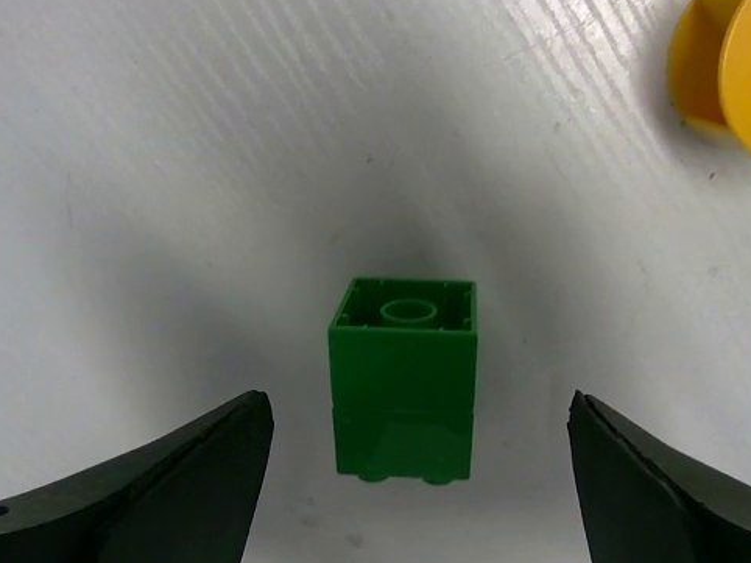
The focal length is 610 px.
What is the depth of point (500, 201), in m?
0.145
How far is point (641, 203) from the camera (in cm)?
14.4
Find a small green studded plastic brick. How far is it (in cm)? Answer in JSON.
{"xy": [404, 337], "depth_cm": 12.8}
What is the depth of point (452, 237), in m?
0.150
